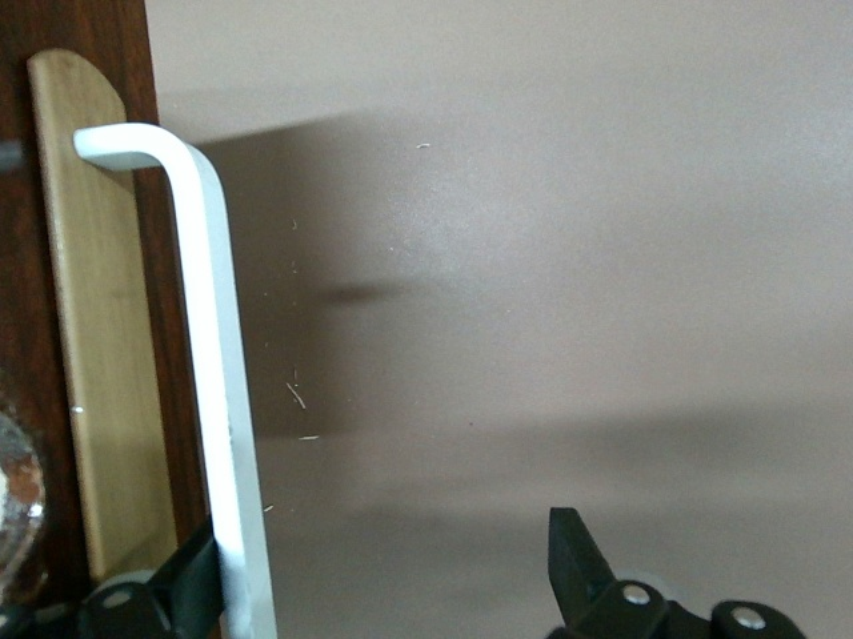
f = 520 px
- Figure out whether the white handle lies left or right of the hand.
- Left.
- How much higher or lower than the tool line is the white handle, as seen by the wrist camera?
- Up 110 mm.
